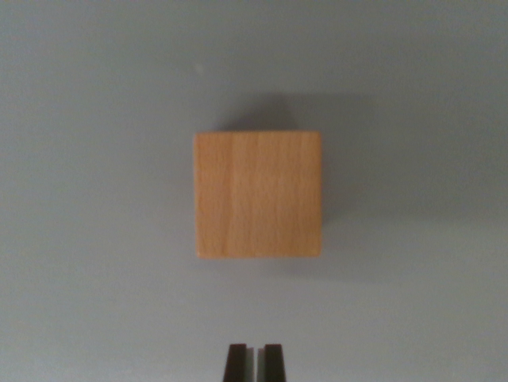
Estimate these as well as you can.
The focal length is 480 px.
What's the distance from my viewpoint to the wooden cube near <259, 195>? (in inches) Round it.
roughly 7 inches
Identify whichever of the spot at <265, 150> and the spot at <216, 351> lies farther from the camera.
the spot at <216, 351>
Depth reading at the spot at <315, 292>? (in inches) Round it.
roughly 8 inches
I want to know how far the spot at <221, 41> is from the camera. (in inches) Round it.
roughly 8 inches
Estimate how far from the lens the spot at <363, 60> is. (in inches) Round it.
roughly 8 inches
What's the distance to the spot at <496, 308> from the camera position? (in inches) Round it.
roughly 8 inches
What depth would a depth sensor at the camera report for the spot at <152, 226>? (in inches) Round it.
roughly 8 inches
